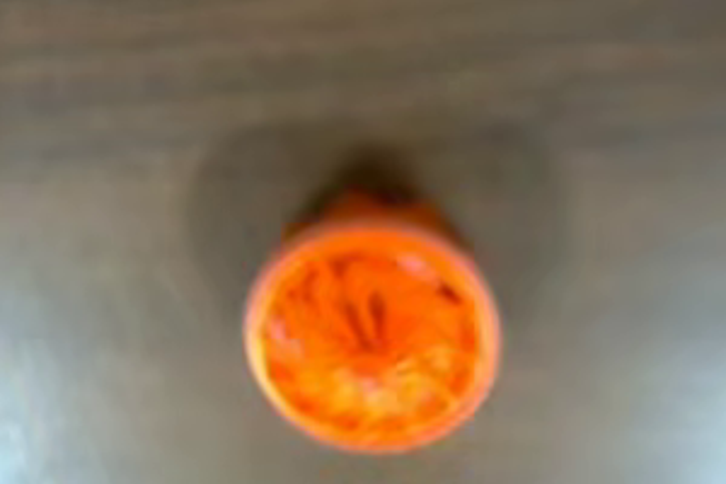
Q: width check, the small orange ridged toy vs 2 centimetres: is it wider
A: Yes
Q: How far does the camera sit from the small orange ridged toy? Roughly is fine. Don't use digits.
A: Sixteen centimetres
